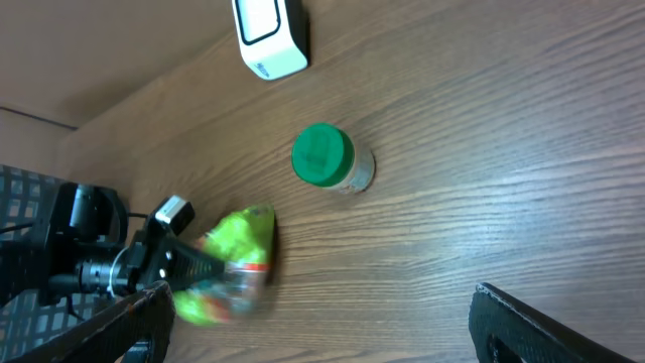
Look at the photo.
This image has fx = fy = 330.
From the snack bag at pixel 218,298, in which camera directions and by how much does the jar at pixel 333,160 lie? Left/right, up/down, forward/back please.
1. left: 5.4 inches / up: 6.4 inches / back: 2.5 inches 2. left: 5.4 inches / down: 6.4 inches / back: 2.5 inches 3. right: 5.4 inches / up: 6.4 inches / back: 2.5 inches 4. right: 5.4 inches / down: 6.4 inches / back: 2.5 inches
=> 3. right: 5.4 inches / up: 6.4 inches / back: 2.5 inches
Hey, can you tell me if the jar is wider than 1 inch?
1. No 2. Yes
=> 2. Yes
